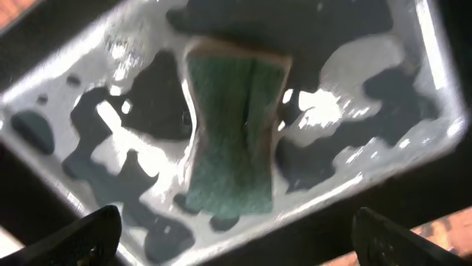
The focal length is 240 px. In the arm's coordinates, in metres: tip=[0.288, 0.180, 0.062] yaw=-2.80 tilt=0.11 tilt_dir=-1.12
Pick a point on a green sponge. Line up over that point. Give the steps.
Green sponge: at (237, 76)
Going straight down, the gripper lands at: (236, 173)
Gap right in the picture: about 0.000 m
Gap up in the picture: about 0.051 m
Picture right, in the arm's axes = (cos(yaw), sin(yaw)) = (cos(-2.80), sin(-2.80)) = (-0.942, -0.335)
Picture up, in the arm's axes = (-sin(yaw), cos(yaw)) = (0.335, -0.942)
Move = gap right * picture right + gap up * picture up = 0.000 * (-0.942, -0.335) + 0.051 * (0.335, -0.942) = (0.017, -0.048) m
New position = tip + move = (0.288, 0.180) + (0.017, -0.048) = (0.305, 0.132) m
Length of the move = sqrt(0.017^2 + (-0.048)^2) = 0.051 m
Already lined up (within 0.02 m)? 0.051 >= 0.02, so no
